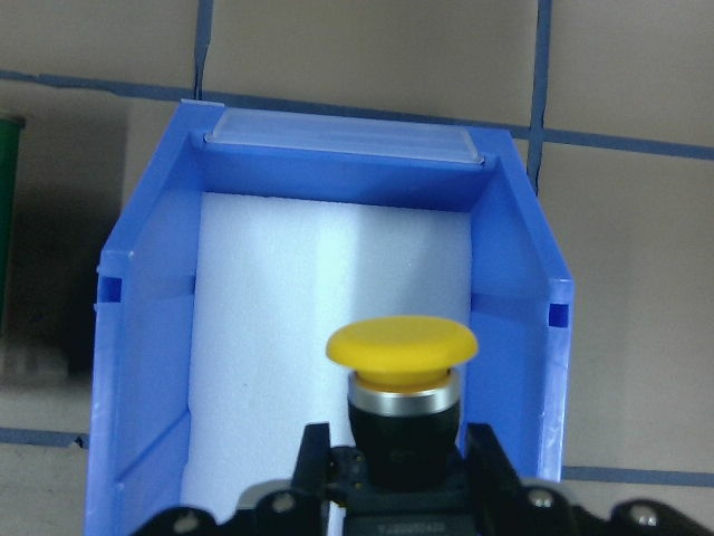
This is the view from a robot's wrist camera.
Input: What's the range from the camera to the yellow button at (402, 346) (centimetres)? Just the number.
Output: 14
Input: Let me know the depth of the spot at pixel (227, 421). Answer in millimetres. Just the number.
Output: 322
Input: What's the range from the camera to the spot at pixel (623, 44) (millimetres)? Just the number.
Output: 378
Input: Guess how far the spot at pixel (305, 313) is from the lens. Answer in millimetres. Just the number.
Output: 326
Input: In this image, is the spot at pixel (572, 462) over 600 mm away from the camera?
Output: no
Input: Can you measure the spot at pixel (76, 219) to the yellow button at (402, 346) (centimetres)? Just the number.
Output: 29
